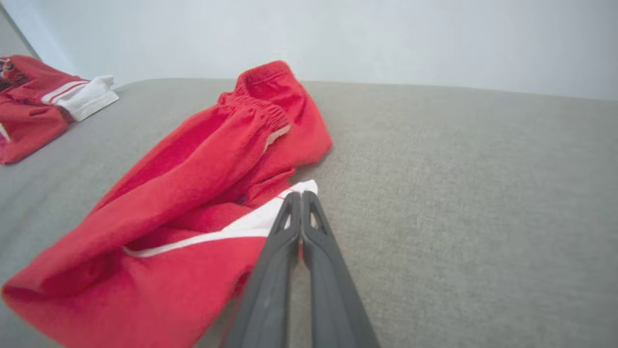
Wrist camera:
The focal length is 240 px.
Q: closest to cam between the spot at (485, 253) and the spot at (387, 100)?
A: spot at (485, 253)
Q: closest to cam between the spot at (409, 139) and the spot at (284, 37)?
A: spot at (409, 139)
Q: closest to cam between the spot at (147, 136) and the spot at (401, 294)?
A: spot at (401, 294)
Q: The spot at (526, 255) is how far from the camera in cm? Digits only.
A: 13.6
Q: Q: distance between the spot at (387, 100) and the spot at (409, 139) in cm? Digits only.
A: 9.4
